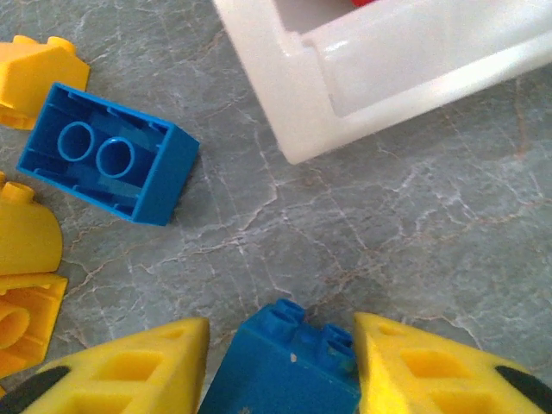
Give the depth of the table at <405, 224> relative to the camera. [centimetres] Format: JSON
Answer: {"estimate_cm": 10.6}
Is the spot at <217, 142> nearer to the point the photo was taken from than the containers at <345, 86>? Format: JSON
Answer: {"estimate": false}
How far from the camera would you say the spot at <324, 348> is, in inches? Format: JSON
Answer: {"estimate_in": 3.4}
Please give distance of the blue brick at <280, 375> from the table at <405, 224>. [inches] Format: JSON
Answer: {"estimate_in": 2.3}
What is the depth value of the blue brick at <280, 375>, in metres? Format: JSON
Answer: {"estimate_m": 0.080}
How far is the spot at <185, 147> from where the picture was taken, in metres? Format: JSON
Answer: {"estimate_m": 0.109}
